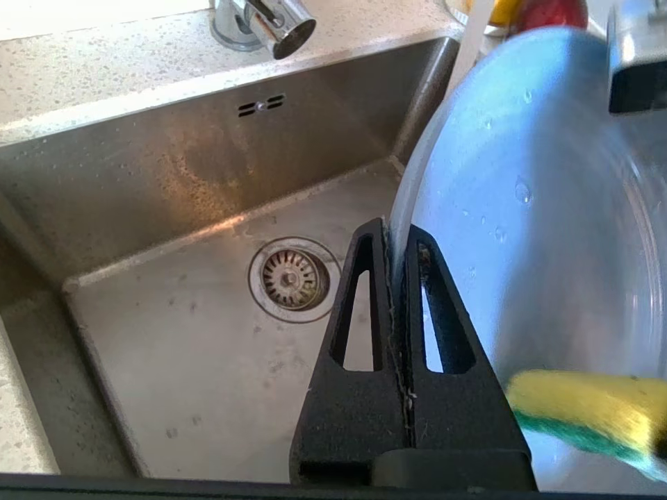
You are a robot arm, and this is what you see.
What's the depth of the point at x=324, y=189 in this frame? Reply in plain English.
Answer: 602 millimeters or so.
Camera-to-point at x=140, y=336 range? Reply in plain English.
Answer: I'd say 476 millimeters.
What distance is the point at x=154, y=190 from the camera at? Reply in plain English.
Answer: I'd say 426 millimeters.
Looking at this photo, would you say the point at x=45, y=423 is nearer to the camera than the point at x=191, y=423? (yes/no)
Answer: yes
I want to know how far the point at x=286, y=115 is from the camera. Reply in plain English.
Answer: Its depth is about 441 millimeters.
